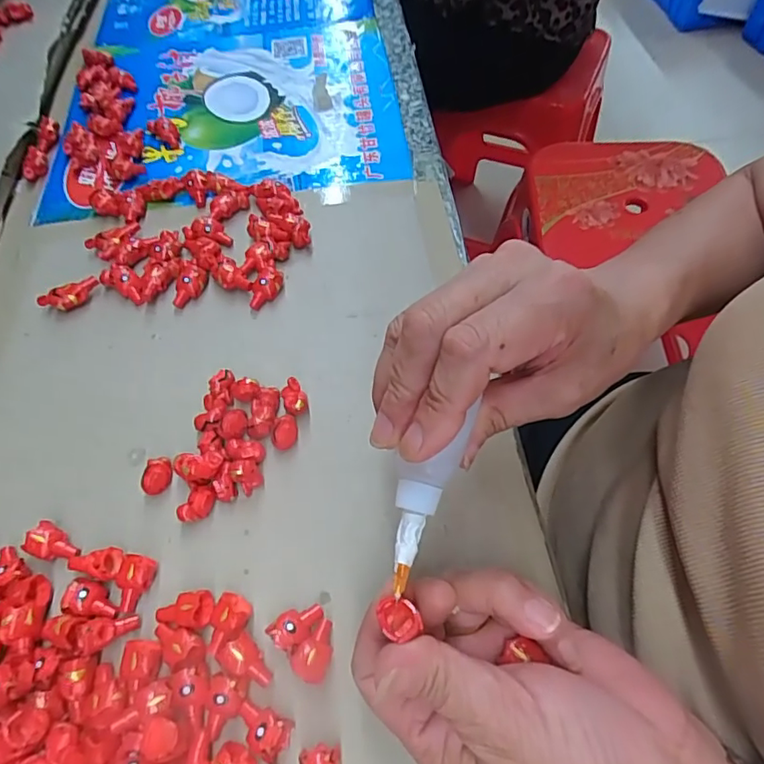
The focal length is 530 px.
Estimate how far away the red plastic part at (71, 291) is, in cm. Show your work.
Opposite edges: (36, 303), (99, 282)
True span: about 4.5 cm
Span in the image = sqrt((99 - 36)^2 + (303 - 282)^2) = 66 px
Distance from the camera = focal length * true span / span in the image = 530 * 4.5 / 66 = 36.1 cm
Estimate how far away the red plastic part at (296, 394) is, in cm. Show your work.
Opposite edges: (289, 377), (299, 416)
True span: about 2.3 cm
Span in the image = sqrt((299 - 289)^2 + (416 - 377)^2) = 40 px
Distance from the camera = focal length * true span / span in the image = 530 * 2.3 / 40 = 30.5 cm
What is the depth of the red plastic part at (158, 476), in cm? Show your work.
Opposite edges: (156, 458), (156, 495)
True span: about 2.1 cm
Span in the image = 495 - 458 = 37 px
Distance from the camera = focal length * true span / span in the image = 530 * 2.1 / 37 = 30.1 cm
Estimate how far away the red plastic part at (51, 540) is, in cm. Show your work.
Opposite edges: (22, 549), (80, 550)
True span: about 3.0 cm
Span in the image = sqrt((80 - 22)^2 + (550 - 549)^2) = 58 px
Distance from the camera = focal length * true span / span in the image = 530 * 3.0 / 58 = 27.4 cm
